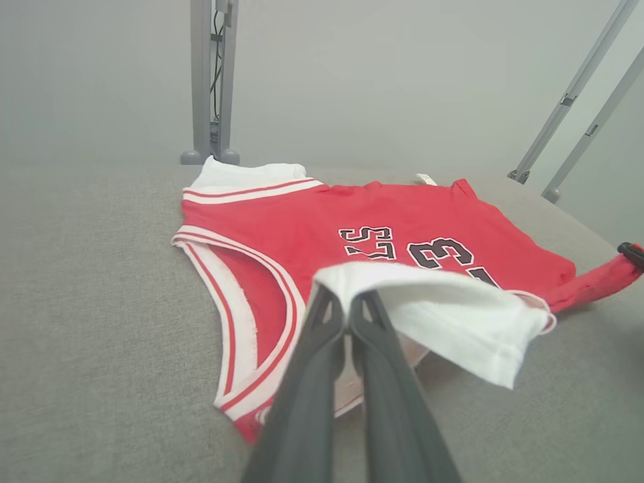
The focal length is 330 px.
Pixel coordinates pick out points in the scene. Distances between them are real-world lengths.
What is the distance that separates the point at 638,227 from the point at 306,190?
937mm

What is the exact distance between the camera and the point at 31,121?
0.538 metres

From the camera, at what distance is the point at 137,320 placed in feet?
0.708

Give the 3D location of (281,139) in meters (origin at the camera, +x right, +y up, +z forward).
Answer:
(-0.085, 0.219, 0.725)

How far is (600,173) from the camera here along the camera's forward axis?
84.2 centimetres

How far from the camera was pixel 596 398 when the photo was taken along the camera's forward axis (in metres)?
0.245

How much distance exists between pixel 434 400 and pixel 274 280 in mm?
147

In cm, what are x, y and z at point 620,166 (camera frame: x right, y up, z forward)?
(79.9, 20.6, 79.5)

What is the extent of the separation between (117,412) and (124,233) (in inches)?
5.88

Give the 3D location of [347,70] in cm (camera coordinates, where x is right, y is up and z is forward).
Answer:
(5.2, 34.8, 67.4)

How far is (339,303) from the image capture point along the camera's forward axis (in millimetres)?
88

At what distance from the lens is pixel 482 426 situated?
0.209m

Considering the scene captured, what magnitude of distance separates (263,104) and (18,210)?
0.477 meters

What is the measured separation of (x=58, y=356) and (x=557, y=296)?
39.0 centimetres

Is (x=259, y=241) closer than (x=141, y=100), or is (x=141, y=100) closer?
(x=259, y=241)

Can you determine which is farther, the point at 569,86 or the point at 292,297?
the point at 569,86

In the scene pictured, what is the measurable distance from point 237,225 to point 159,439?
0.178 meters

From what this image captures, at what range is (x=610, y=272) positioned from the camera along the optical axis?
292 millimetres

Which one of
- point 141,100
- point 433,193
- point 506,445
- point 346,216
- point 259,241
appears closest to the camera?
point 506,445

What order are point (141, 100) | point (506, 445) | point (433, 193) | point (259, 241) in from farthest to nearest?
1. point (141, 100)
2. point (433, 193)
3. point (259, 241)
4. point (506, 445)

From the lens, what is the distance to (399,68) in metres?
0.708

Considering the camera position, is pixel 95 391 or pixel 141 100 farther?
pixel 141 100

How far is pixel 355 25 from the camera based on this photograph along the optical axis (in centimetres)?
62.6
